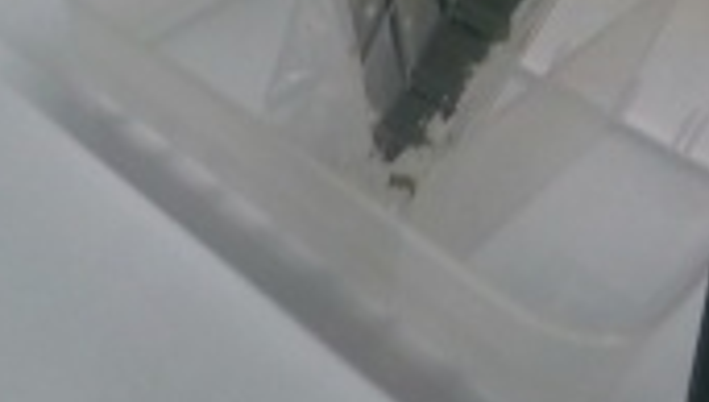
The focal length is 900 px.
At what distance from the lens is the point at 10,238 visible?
283 mm

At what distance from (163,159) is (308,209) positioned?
7.4 cm

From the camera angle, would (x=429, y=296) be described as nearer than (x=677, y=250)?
Yes

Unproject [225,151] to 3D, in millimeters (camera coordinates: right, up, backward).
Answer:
(-41, 16, -283)

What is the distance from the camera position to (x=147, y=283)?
0.28 metres

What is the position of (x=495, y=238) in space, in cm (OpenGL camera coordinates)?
(4.4, -1.2, -30.3)

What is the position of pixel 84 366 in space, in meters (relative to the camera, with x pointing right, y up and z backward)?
(-0.079, -0.049, -0.255)

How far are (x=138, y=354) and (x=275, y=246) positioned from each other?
0.06 meters

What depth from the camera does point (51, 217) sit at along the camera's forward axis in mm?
290

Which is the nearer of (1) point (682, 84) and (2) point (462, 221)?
(2) point (462, 221)

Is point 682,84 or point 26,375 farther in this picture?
point 682,84

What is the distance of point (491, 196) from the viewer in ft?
0.94

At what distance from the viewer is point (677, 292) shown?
282 millimetres

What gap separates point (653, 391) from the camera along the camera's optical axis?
26.8 cm

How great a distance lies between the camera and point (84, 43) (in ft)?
1.00

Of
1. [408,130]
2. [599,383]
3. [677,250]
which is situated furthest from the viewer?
[677,250]

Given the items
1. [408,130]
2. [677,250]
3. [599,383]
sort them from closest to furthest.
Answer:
1. [599,383]
2. [408,130]
3. [677,250]

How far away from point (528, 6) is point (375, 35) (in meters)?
0.07

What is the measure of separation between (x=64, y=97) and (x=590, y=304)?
0.648 ft

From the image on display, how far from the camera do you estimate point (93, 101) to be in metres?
0.33

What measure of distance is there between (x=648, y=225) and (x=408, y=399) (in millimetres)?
109

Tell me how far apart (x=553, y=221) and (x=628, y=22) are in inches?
2.64

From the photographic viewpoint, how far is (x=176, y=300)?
0.896 feet
